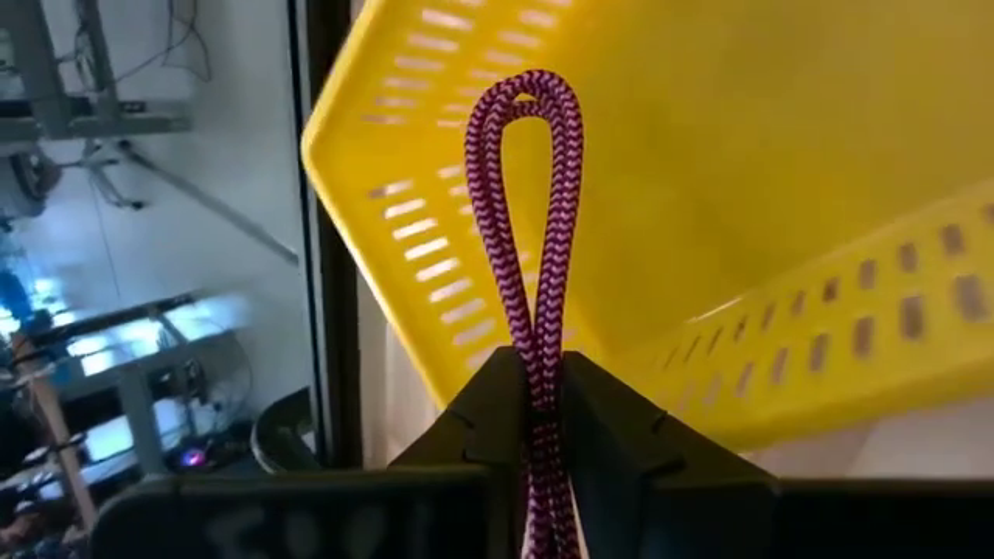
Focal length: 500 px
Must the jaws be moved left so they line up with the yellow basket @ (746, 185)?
no
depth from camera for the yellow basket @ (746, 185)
0.123m
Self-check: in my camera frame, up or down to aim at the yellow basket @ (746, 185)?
up
